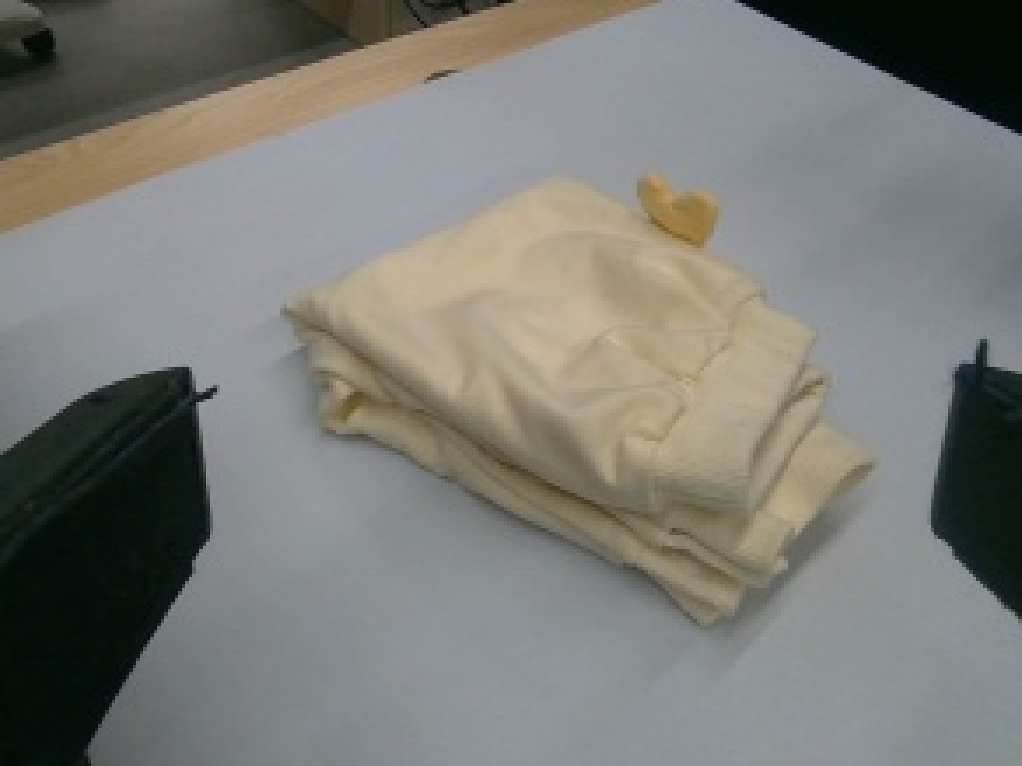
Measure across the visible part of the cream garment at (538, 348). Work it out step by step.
Physical span: about 19.8 cm
Opposite edges: (373, 262), (825, 499)
Span in pixels = sqrt((825 - 373)^2 + (499 - 262)^2) = 510 px
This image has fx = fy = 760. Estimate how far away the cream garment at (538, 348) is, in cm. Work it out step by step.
Distance = focal length * physical span / span in pixels = 760 * 19.8 / 510 = 29.5 cm
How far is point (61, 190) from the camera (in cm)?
42.3
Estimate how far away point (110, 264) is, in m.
0.359
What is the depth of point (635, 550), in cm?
25.5
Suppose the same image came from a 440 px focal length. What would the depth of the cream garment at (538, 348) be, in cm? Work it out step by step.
Distance = focal length * physical span / span in pixels = 440 * 19.8 / 510 = 17.1 cm
